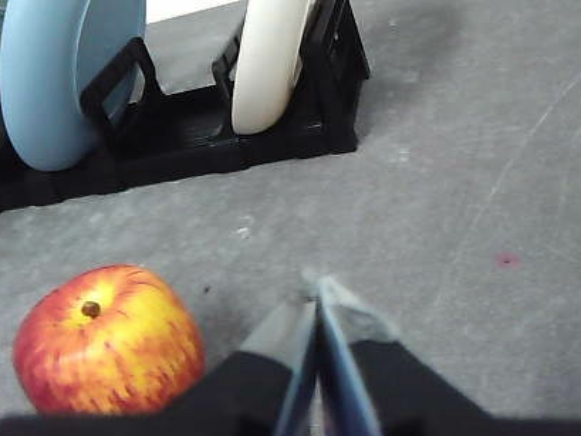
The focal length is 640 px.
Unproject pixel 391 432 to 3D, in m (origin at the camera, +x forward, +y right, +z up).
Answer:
(0.074, 0.011, -0.024)

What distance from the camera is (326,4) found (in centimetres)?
42.6

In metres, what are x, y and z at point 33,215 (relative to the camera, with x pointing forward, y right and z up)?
(0.495, -0.193, 0.003)

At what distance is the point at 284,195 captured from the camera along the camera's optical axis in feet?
1.33

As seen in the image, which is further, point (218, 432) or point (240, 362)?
point (240, 362)

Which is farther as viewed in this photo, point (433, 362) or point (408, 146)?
point (408, 146)

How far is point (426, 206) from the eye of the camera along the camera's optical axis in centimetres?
34.9

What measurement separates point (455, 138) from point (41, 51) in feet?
0.84

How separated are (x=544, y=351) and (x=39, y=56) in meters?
0.32

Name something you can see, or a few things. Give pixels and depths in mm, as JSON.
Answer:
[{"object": "apple", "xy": [107, 341], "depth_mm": 248}]

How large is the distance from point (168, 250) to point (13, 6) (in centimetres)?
16.7

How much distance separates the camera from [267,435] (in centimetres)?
7.7

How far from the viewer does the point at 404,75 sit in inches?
18.91

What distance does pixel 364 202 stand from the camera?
1.218ft

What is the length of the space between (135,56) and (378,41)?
206mm

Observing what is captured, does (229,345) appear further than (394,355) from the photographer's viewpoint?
Yes

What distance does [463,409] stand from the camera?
8.2 cm

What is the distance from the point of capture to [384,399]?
85 millimetres
